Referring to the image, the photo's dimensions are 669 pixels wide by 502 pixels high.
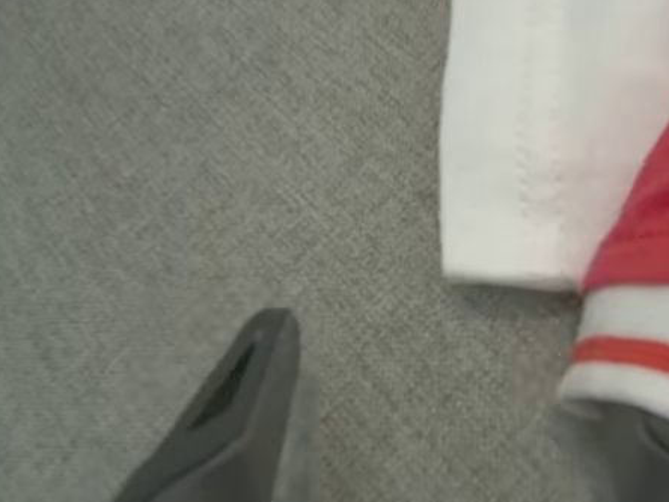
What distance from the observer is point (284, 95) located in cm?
16.0

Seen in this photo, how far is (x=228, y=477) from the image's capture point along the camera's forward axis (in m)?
0.081

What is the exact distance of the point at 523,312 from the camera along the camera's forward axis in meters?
0.124

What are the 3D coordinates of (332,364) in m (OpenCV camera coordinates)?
(0.000, 0.020, 0.132)

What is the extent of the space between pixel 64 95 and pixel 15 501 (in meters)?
0.091

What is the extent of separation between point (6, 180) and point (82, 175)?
0.065 ft

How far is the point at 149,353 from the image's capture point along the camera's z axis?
0.145m

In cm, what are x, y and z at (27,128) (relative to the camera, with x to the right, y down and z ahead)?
(-7.0, -2.8, 18.1)

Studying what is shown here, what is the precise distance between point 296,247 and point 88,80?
2.87 inches

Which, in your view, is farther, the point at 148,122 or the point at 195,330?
the point at 148,122

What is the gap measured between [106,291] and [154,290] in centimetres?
1.1

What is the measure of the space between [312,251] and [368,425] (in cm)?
3.6

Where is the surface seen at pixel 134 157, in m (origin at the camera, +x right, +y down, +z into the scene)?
(-0.042, -0.020, 0.167)

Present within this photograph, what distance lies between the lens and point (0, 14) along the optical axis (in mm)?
201

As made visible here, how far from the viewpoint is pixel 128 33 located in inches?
7.18

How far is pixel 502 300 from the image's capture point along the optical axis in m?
0.126

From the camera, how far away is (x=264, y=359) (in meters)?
0.095

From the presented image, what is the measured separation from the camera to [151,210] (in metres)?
0.159

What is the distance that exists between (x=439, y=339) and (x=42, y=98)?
0.114m
